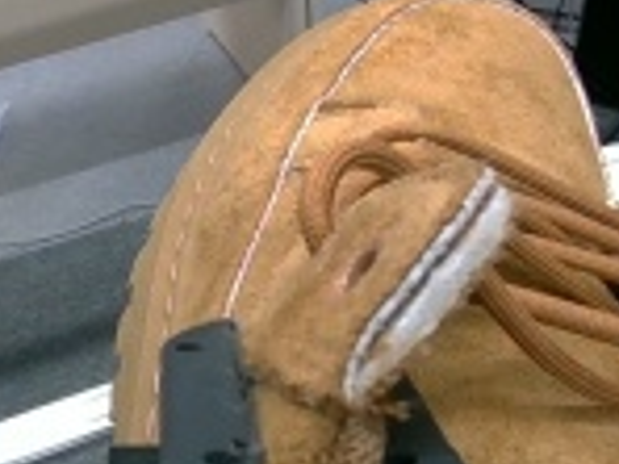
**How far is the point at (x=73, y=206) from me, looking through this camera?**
roughly 1.78 meters

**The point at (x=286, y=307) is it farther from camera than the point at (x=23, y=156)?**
no

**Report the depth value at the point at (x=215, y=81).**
roughly 2.14 meters

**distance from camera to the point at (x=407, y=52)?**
roughly 0.19 meters

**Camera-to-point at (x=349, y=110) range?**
roughly 0.18 meters

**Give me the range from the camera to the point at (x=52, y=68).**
roughly 2.22 meters

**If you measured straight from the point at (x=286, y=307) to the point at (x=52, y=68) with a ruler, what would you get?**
roughly 2.25 meters

